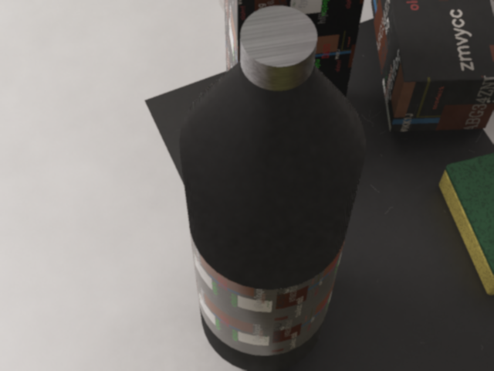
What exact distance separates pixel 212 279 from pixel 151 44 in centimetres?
31.1

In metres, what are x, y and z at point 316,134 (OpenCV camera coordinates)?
(0.029, -0.022, 0.358)

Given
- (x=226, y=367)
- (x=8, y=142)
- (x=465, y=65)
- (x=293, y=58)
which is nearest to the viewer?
(x=293, y=58)

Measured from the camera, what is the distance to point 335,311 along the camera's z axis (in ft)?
1.977

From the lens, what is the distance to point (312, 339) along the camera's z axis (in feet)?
1.845

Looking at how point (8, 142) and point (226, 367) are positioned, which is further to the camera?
point (8, 142)

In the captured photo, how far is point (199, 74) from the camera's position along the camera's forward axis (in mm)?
702

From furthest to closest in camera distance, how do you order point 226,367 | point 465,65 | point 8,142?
point 8,142 > point 465,65 > point 226,367

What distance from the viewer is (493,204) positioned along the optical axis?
61.0cm

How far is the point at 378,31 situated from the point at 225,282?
0.334 meters

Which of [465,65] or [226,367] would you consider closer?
[226,367]

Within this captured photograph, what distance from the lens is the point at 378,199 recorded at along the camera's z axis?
2.119ft

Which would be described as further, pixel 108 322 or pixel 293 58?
pixel 108 322

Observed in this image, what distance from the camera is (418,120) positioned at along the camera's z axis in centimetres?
66.1

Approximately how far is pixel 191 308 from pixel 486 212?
222 mm

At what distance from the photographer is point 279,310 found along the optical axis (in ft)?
1.554

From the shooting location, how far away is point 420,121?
66.3 centimetres

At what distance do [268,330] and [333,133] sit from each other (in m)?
0.176

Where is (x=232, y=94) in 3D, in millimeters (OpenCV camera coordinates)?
(-6, -38, 354)

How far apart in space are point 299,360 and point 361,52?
0.273 m

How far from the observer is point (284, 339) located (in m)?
0.523

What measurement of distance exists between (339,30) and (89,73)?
0.265 metres

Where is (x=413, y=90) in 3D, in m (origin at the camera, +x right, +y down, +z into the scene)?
(0.123, -0.070, 0.625)
